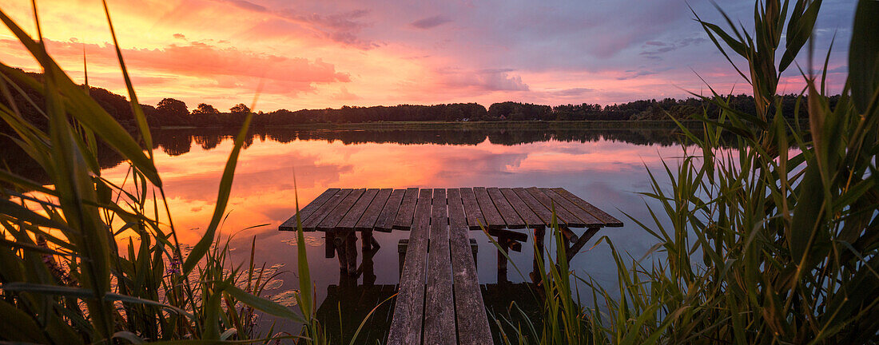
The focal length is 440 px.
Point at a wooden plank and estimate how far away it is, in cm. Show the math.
Pixel: (589, 208)
Edge pixels: (553, 188), (622, 226)
Span in pixels = sqrt((622 - 553)^2 + (226 - 188)^2) = 79 px
Actual span ≈ 79.5 cm
Depth = focal length * actual span / span in pixels = 440 * 79.5 / 79 = 442.8 cm
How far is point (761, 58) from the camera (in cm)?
187.1
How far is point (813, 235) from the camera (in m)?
1.633
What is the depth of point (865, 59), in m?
1.566
